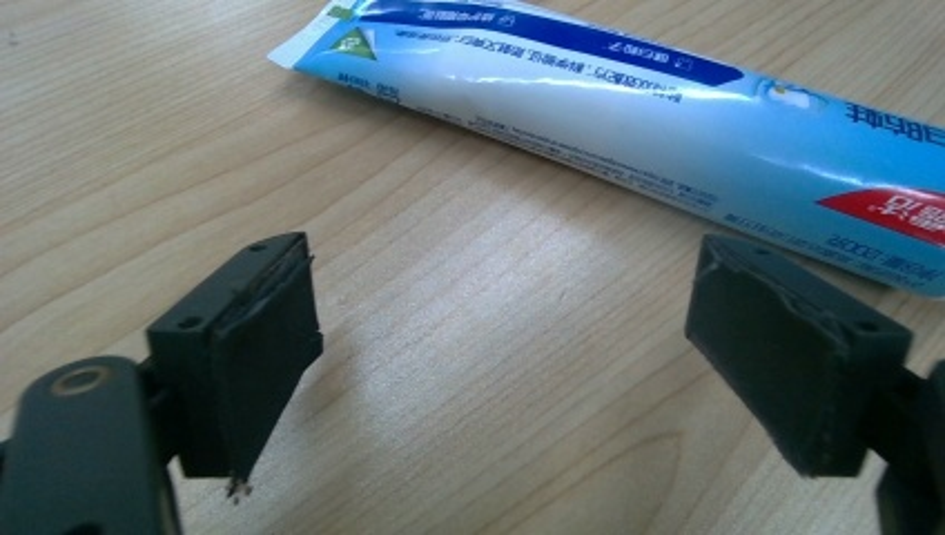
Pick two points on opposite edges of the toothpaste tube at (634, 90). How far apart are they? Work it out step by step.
Physical span ≈ 3.6 cm
Opposite edges: (605, 179), (651, 42)
Span in pixels = √((651 - 605)² + (179 - 42)²) = 145 px
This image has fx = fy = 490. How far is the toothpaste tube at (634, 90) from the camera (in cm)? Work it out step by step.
Depth = focal length · physical span / span in pixels = 490 · 3.6 / 145 = 12.2 cm
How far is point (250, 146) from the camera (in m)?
0.140
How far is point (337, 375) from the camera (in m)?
0.115
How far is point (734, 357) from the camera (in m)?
0.087
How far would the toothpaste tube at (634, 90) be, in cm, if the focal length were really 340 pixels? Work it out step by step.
Depth = focal length · physical span / span in pixels = 340 · 3.6 / 145 = 8.4 cm
